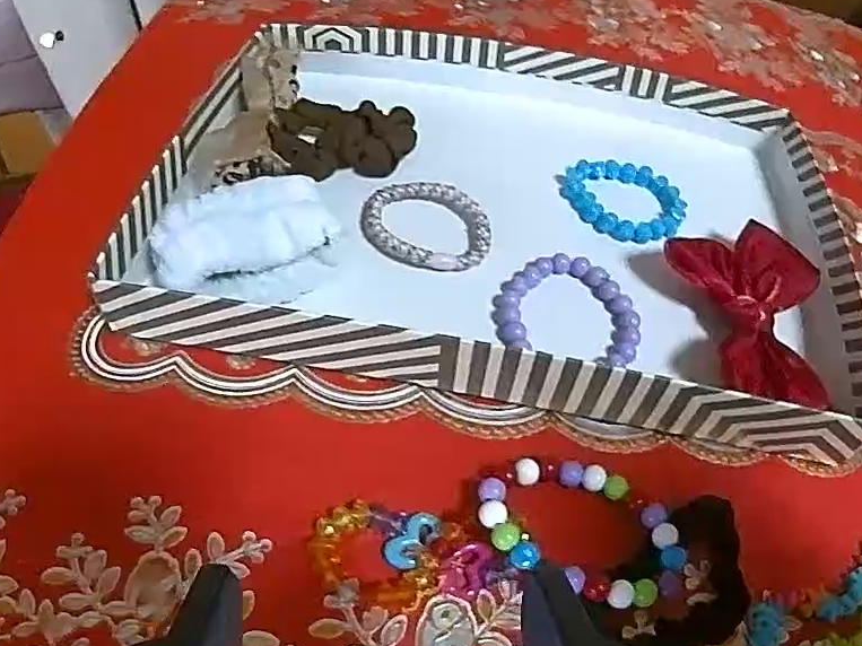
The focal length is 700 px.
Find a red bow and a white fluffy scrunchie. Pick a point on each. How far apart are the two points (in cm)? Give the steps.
Red bow: pixel (760, 276), depth ≈ 28.0 cm
White fluffy scrunchie: pixel (259, 241), depth ≈ 27.2 cm
Difference in the image plane ≈ 22.3 cm
Depth difference = 28.0 - 27.2 = 0.8 cm
Distance = √(difference in the image plane² + depth difference²) = √(22.3² + 0.8²) = 22.3 cm
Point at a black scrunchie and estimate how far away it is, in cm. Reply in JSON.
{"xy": [704, 521], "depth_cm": 23.3}
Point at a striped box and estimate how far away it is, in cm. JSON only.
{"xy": [146, 312], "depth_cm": 26.9}
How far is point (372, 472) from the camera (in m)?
0.256
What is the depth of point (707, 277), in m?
0.275
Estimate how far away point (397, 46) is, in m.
0.370
